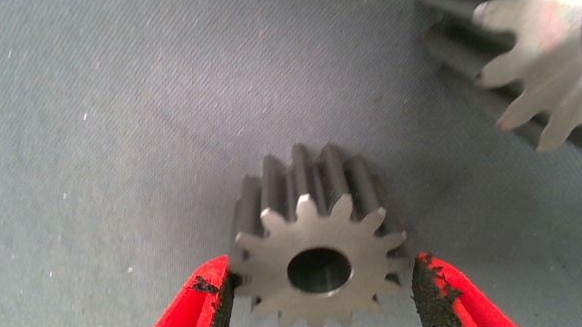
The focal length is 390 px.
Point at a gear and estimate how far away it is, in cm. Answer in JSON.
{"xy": [315, 258], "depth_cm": 9.4}
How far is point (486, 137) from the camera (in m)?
0.101
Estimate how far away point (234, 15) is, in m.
0.085
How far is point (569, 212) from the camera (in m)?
0.113
